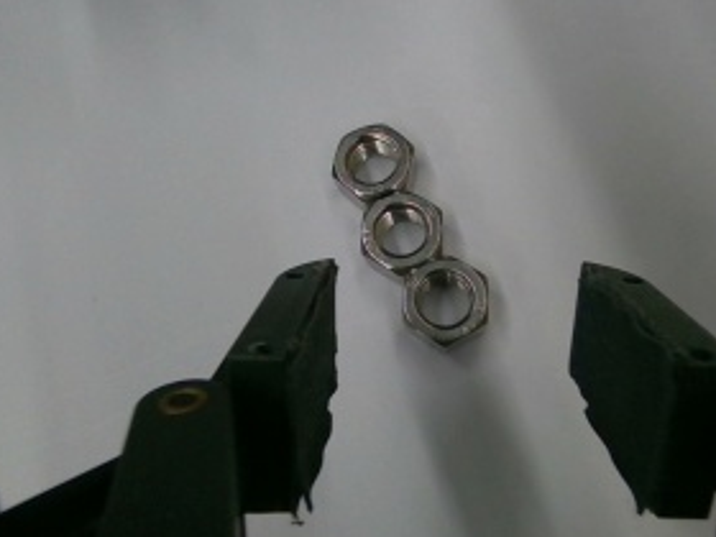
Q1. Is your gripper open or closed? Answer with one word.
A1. Open

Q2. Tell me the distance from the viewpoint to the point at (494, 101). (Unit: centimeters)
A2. I'd say 15.8 cm.

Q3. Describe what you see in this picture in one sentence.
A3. Three silver hex nuts lie touching in a diagonal row on a pale surface, with the two dark jaws of my gripper on either side in the foreground.

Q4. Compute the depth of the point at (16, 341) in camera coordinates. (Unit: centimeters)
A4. Roughly 16.2 cm.

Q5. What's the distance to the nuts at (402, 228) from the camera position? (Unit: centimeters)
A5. It's roughly 15.1 cm from the lens.

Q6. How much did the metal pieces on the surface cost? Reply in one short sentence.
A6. I can't tell their cost from the photo.

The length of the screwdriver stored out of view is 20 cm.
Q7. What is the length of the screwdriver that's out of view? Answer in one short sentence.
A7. The screwdriver is 20 cm long.

